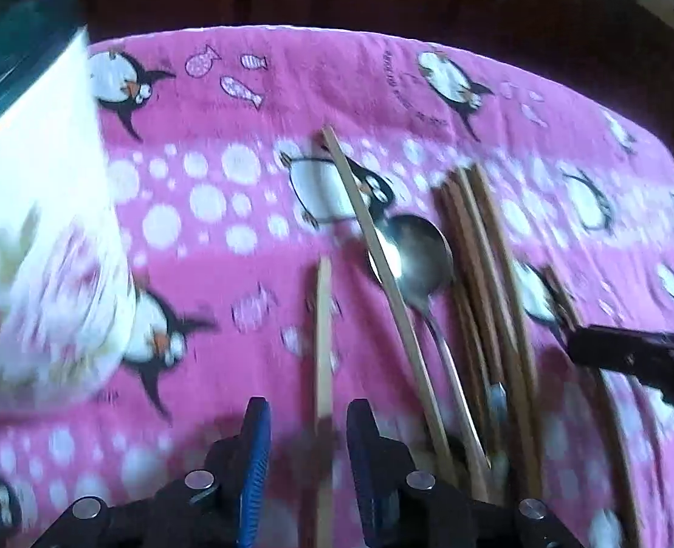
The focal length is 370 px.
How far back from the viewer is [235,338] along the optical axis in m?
0.138

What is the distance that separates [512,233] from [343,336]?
0.400 ft

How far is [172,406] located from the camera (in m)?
0.119

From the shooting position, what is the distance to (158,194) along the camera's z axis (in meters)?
0.164

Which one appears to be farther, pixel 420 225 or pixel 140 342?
pixel 420 225

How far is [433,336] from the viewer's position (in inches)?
6.12

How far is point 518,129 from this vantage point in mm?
220

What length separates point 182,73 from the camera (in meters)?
0.167

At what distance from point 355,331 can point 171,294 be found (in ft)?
0.252

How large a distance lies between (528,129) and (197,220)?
0.219 metres

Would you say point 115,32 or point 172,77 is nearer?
point 172,77

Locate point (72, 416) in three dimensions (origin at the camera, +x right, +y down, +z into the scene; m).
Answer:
(-0.099, 0.051, 0.107)

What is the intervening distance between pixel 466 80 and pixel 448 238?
11.4cm

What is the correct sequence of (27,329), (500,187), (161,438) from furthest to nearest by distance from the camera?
1. (500,187)
2. (161,438)
3. (27,329)

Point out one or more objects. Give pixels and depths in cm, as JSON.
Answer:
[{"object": "metal spoon", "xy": [417, 264], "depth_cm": 16.9}, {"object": "loose wooden chopstick", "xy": [324, 350], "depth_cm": 14.0}]

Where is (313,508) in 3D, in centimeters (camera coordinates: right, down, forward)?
(-0.7, 8.0, 11.0)

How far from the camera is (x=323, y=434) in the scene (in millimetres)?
125

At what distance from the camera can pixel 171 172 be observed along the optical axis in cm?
17.0
